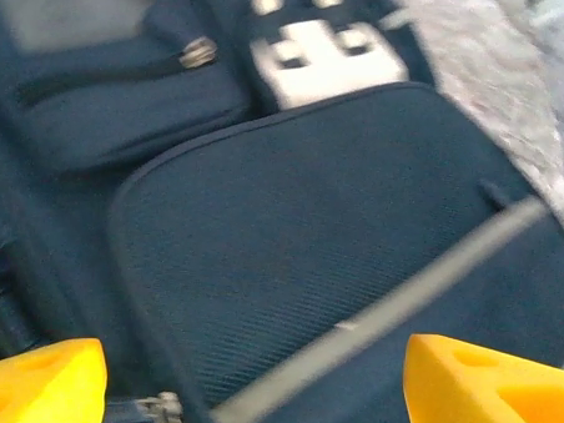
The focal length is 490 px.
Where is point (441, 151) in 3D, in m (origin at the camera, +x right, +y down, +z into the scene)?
(0.087, -0.033, 0.274)

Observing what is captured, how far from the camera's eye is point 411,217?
0.238m

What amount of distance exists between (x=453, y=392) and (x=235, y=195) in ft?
0.460

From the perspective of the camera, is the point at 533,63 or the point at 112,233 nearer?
the point at 112,233

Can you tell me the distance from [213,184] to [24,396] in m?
0.141

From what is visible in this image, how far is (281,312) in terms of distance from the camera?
0.613 feet

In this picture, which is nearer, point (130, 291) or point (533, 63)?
point (130, 291)

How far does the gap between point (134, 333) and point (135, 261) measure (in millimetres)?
26

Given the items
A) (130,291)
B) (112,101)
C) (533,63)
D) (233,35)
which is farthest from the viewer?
(533,63)

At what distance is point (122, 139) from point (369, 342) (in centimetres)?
13.0

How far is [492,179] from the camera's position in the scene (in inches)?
11.03

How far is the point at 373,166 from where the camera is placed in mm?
246

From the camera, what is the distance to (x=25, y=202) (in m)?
0.188

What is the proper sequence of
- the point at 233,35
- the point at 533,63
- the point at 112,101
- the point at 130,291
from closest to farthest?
1. the point at 130,291
2. the point at 112,101
3. the point at 233,35
4. the point at 533,63

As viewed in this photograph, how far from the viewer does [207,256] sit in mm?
187

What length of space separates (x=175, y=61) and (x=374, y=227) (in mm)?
129

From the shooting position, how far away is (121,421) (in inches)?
6.75

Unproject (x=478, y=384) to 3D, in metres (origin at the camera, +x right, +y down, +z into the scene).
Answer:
(0.028, 0.025, 0.073)

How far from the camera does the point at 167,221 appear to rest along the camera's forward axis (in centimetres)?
18.7

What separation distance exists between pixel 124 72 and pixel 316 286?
131 millimetres

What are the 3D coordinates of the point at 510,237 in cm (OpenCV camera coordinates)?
(11.4, 1.3, 25.3)

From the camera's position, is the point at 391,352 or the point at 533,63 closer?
the point at 391,352

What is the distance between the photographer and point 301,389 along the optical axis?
0.175 meters
